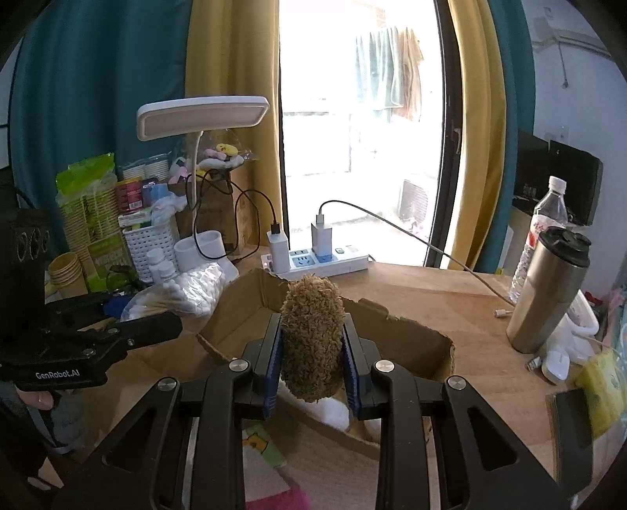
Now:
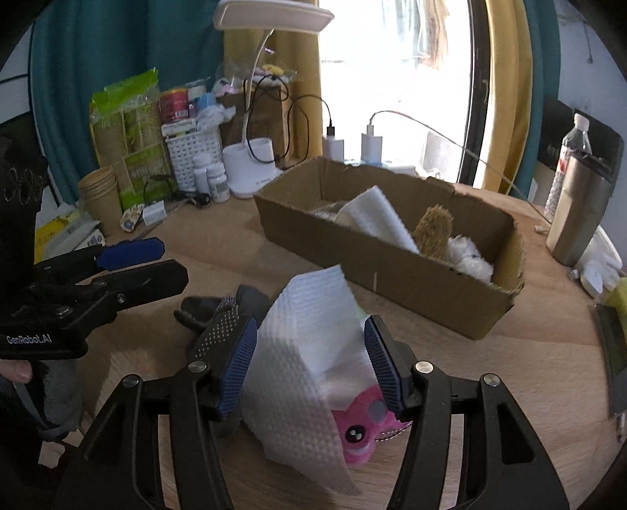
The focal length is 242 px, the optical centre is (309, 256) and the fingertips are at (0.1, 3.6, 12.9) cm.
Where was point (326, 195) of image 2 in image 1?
[267, 303]
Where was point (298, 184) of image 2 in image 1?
[236, 297]
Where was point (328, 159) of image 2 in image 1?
[265, 271]
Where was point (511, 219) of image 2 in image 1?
[448, 342]
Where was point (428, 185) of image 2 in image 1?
[359, 307]
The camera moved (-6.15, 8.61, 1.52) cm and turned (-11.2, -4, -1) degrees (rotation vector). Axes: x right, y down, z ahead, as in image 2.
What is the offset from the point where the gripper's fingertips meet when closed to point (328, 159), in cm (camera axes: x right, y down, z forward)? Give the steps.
Match in image 1: (265, 271)
Lens distortion: too large to triangulate
Depth: about 30.5 cm
Right of the camera: about 2.5 cm
Down from the camera: about -13.0 cm
From the fingertips = (right, down, depth) - fingertips = (2.5, -13.0, 30.5) - (0.1, 3.6, 12.9) = (2.4, -16.6, 17.6) cm
Between the fingers? no
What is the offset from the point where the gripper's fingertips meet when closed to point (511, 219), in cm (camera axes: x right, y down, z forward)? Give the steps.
Match in image 1: (448, 342)
Lens distortion: too large to triangulate
Depth: about 18.5 cm
Right of the camera: about 21.1 cm
Down from the camera: about -3.8 cm
From the fingertips = (right, down, depth) - fingertips = (21.1, -3.8, 18.5) - (0.1, 3.6, 12.9) = (21.0, -7.4, 5.6) cm
Between the fingers? no
